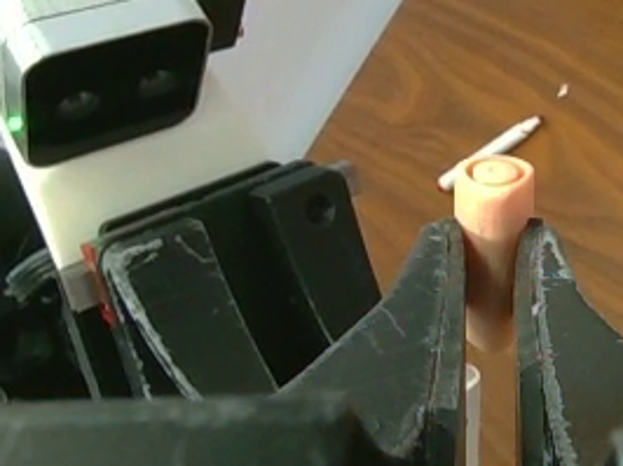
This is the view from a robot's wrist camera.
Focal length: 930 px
Pixel (443,19) is it farther from camera than pixel (104,293)? Yes or no?
yes
Pixel (389,17) is how far from the camera? Give it in millimeters. Reply in plain English.
The range from the camera to pixel (389,17) is 708 mm.
please estimate depth for pixel (40,197)
Give it in millimeters. Reply in plain English.
From the viewpoint of this photo, pixel (40,197) is 229 mm away.
